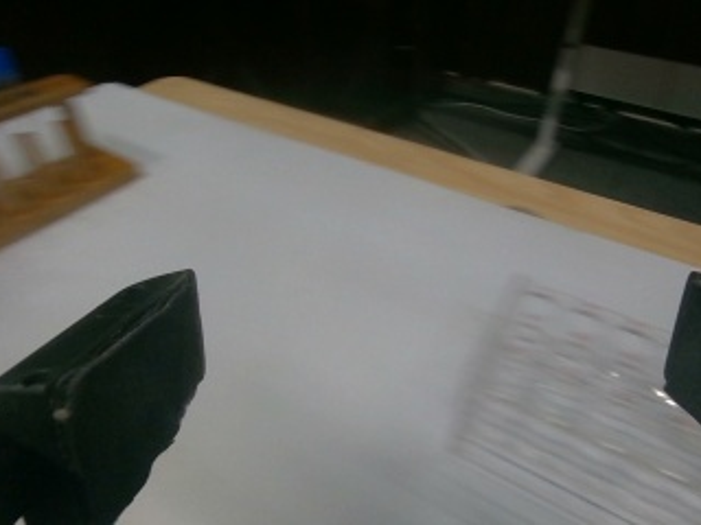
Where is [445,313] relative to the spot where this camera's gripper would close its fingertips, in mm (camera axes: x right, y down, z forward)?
(50, 30, 219)

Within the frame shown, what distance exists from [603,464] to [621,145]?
5.911ft

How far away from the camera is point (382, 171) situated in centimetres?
47.2

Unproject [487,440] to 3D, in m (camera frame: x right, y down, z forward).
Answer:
(0.076, 0.099, 0.259)

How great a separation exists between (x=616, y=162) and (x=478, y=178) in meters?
1.446

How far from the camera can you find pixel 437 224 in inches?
16.07

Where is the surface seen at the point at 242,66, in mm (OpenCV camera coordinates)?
(-369, -675, 1662)

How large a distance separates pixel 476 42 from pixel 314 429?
2162 mm

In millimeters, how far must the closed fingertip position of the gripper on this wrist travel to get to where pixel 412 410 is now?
184

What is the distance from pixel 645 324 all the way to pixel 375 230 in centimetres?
21.5

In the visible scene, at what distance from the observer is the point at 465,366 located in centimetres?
29.8

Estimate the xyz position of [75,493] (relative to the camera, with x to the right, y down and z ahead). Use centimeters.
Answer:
(-3.3, 2.8, 6.0)

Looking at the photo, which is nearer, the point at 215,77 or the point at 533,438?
the point at 533,438

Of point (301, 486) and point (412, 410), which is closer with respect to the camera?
point (301, 486)

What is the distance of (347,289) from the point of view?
352 mm

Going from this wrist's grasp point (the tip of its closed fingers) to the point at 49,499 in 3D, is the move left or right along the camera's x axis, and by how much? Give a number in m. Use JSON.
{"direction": "left", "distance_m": 0.054}

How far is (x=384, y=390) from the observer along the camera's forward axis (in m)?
0.287

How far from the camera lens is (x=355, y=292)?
349mm

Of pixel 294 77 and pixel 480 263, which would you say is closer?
pixel 480 263

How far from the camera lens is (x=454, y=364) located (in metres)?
0.299

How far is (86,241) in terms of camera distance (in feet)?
1.304

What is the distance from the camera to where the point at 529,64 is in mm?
2005

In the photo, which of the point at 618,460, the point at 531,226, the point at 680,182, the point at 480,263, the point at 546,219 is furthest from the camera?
the point at 680,182

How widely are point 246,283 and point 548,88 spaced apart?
2.063 metres

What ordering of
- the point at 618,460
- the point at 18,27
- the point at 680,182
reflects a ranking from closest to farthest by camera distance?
the point at 618,460, the point at 18,27, the point at 680,182

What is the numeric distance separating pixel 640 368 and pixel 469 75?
2.122m

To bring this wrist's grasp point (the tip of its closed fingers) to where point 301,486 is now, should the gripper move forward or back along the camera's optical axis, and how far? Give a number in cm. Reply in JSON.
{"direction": "forward", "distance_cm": 13.5}
